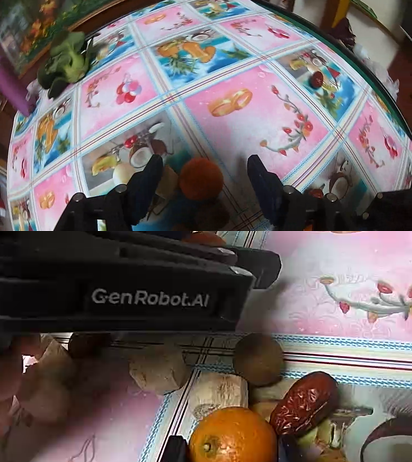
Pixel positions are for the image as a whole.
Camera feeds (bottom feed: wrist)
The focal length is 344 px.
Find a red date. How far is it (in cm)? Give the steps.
Position in the image: (304, 403)
Endpoints: (290, 386), (319, 424)
Size in the image = √((319 − 290)² + (424 − 386)²) = 48 px
True size ≈ 1.8 cm
Depth = focal length × true size ÷ size in the image = 344 × 1.8 ÷ 48 = 12.9 cm
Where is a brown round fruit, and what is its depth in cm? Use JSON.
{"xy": [257, 360], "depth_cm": 13.4}
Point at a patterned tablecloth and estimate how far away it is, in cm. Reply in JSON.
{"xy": [375, 258], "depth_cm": 17.3}
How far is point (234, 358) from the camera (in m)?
0.140
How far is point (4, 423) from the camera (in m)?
0.123
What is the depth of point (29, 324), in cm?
7.1
